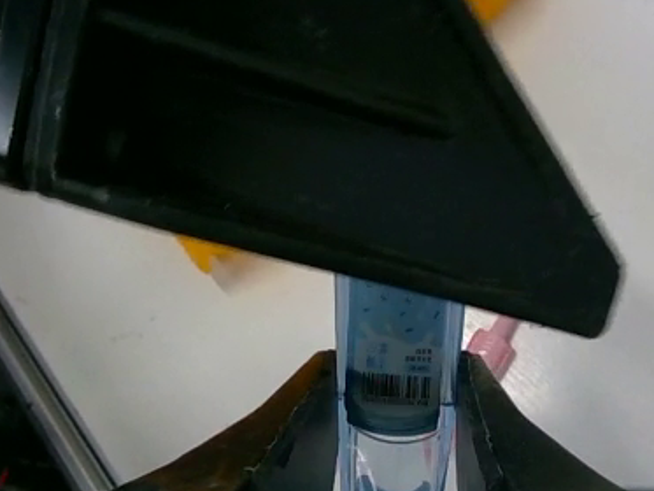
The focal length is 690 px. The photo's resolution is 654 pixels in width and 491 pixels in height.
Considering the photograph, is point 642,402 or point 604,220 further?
point 604,220

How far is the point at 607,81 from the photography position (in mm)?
481

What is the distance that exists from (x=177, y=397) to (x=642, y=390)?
325mm

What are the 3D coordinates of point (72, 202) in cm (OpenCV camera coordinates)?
(-3.2, -0.5, 9.4)

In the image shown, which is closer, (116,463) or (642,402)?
(642,402)

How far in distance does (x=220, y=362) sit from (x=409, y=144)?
17.23 inches

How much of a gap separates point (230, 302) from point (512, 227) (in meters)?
0.449

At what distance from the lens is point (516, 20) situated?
0.535 metres

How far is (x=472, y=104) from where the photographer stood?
0.319ft

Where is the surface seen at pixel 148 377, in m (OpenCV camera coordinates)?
(-0.133, 0.100, 0.536)

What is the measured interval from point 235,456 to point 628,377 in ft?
1.196

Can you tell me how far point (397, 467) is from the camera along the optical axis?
0.138 meters

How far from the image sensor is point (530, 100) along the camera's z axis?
1.643 ft

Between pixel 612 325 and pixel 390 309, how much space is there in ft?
1.083

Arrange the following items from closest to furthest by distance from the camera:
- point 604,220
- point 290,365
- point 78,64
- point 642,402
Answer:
1. point 78,64
2. point 642,402
3. point 604,220
4. point 290,365

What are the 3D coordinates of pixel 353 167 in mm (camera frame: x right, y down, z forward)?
(4, -11, 100)

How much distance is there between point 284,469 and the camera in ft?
0.290

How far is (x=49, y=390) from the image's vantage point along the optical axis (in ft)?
1.869

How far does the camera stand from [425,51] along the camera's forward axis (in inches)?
3.84

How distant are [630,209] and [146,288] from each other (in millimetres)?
373

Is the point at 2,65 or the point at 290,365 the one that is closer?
the point at 2,65

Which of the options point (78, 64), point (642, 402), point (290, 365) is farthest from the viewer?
point (290, 365)

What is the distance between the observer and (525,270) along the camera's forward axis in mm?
98
